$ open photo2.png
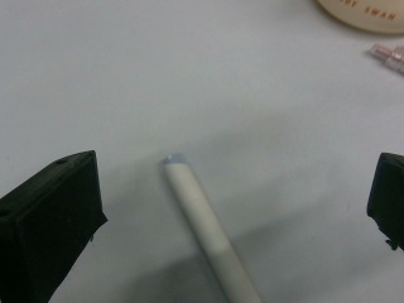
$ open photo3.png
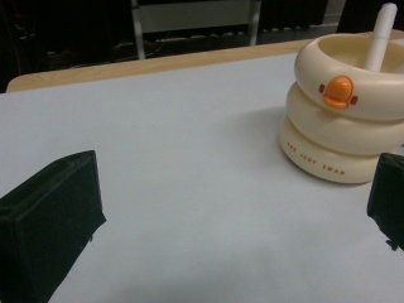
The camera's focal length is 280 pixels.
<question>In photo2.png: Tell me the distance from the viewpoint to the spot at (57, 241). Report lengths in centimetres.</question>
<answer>approximately 6.7 centimetres</answer>
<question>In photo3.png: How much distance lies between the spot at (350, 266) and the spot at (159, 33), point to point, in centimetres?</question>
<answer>approximately 201.7 centimetres</answer>
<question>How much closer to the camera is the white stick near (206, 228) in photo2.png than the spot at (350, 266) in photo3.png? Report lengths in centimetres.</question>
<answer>4.2 centimetres</answer>
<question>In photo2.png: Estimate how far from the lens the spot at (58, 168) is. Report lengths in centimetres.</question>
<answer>approximately 7.6 centimetres</answer>
